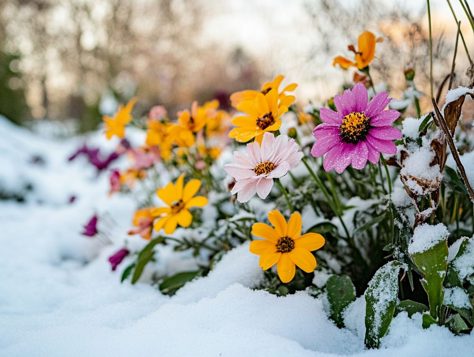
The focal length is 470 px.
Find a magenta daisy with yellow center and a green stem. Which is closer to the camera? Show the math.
Magenta daisy with yellow center: pixel (355, 130), depth ≈ 31.8 cm
Green stem: pixel (326, 196), depth ≈ 36.7 cm
Compare the depths: 31.8 < 36.7
Closer: magenta daisy with yellow center
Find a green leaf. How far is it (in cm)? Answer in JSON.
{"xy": [381, 302], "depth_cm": 32.2}
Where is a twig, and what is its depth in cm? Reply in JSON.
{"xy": [454, 57], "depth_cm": 31.2}
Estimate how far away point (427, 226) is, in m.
0.322
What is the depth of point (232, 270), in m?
0.413
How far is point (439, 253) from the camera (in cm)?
30.9
